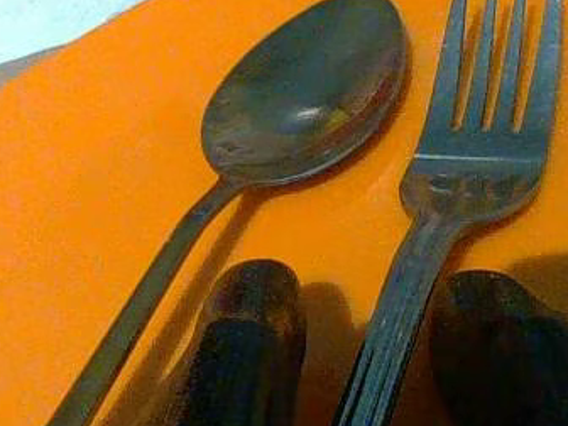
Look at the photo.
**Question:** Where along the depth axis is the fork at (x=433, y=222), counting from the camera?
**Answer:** 11.4 cm.

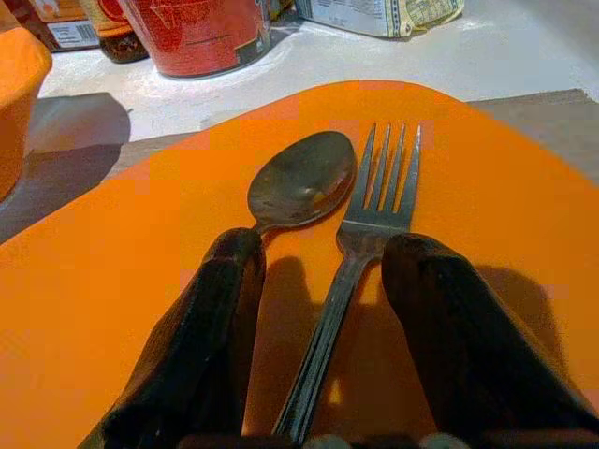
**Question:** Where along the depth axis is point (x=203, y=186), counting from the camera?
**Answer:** 15.9 cm.

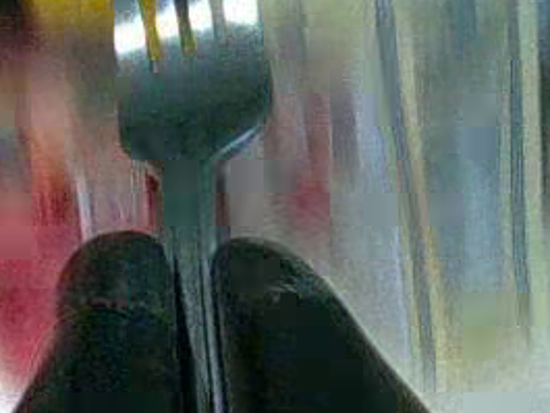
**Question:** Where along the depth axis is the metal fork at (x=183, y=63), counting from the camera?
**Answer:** 12.3 cm.

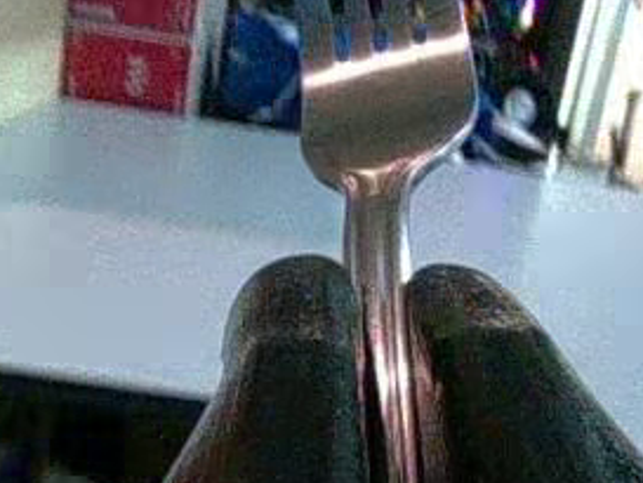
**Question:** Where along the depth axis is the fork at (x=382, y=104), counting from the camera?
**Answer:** 11.9 cm.

